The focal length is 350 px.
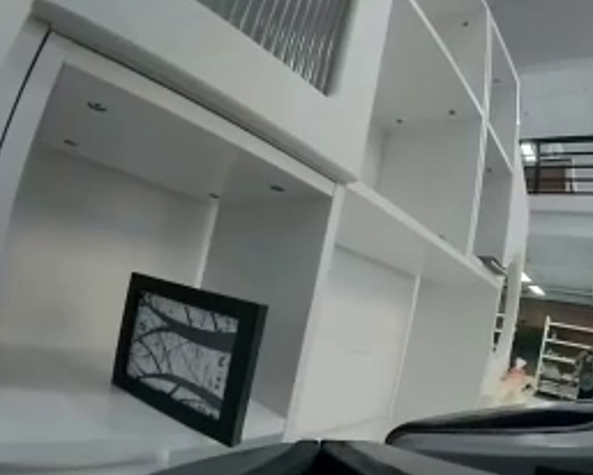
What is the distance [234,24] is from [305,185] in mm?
156

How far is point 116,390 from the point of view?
294mm

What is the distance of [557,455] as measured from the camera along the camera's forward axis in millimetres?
77

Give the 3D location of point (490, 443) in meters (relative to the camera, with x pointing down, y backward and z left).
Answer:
(0.068, -0.094, -0.064)

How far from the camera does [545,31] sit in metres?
2.015

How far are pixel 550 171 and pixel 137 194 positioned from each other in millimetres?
4480

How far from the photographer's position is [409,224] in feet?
1.509

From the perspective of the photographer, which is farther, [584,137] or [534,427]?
[584,137]

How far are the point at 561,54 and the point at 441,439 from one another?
3229 millimetres

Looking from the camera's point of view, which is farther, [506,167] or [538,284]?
[538,284]

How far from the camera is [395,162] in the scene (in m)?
0.781

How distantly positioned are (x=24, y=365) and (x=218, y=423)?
211mm

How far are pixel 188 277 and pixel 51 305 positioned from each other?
0.185 m

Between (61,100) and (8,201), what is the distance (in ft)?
0.347

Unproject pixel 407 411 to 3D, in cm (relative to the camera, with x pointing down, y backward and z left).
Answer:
(49.4, -88.4, -31.3)

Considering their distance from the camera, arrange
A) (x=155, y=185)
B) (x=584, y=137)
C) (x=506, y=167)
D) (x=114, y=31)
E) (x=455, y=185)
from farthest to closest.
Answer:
1. (x=584, y=137)
2. (x=506, y=167)
3. (x=455, y=185)
4. (x=155, y=185)
5. (x=114, y=31)

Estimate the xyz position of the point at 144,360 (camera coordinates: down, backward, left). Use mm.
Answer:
(111, -294, 141)

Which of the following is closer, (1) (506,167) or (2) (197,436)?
(2) (197,436)

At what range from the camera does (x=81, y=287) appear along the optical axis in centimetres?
39.3

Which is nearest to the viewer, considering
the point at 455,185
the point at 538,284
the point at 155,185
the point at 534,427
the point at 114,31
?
the point at 534,427

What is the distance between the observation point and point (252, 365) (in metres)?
0.252

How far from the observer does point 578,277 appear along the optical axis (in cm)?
448.0

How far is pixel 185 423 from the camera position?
0.854ft
